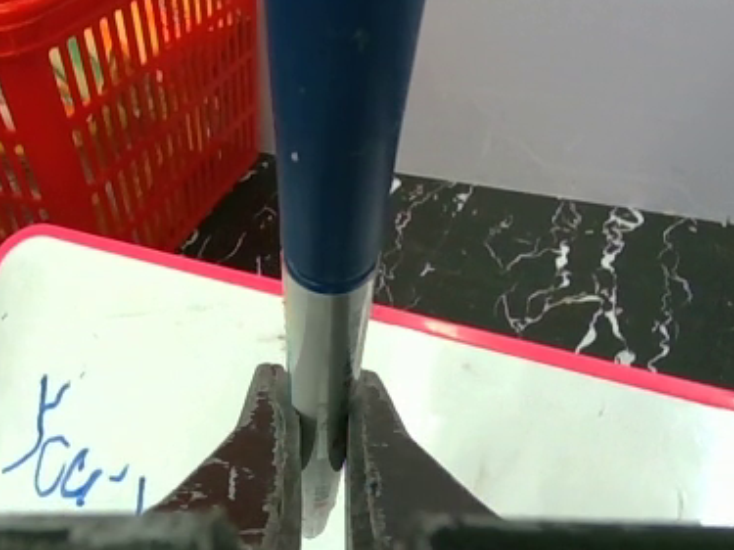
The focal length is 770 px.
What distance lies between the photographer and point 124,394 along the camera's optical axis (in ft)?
0.98

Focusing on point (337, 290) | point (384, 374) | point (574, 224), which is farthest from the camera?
point (574, 224)

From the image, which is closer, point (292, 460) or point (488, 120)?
point (292, 460)

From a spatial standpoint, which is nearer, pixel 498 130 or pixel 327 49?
pixel 327 49

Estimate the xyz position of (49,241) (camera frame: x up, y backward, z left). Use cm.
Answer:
(1.5, -34.2, 14.4)

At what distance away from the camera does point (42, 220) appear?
1.585 ft

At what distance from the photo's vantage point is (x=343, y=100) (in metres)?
0.06

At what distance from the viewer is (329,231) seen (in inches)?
2.99

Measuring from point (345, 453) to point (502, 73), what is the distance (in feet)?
1.75

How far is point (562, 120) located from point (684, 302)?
17.5 centimetres

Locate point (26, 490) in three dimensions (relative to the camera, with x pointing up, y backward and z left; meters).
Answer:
(-0.085, -0.294, 0.134)

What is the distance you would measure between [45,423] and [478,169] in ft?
1.51

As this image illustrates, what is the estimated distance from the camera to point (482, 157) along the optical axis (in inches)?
26.24

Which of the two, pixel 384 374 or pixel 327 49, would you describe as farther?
pixel 384 374

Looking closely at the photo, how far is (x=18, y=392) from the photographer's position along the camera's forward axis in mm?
314

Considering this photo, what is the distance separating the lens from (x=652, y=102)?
0.58 metres

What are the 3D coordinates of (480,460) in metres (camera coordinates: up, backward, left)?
(-0.060, -0.247, -0.036)

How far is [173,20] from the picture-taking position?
1.729ft

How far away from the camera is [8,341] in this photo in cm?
32.7

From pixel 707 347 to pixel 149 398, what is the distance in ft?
1.21

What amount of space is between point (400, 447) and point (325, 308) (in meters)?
0.03

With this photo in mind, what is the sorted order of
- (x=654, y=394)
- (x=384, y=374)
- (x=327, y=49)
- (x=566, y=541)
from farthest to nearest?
1. (x=384, y=374)
2. (x=654, y=394)
3. (x=327, y=49)
4. (x=566, y=541)

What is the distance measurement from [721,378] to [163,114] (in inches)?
16.19
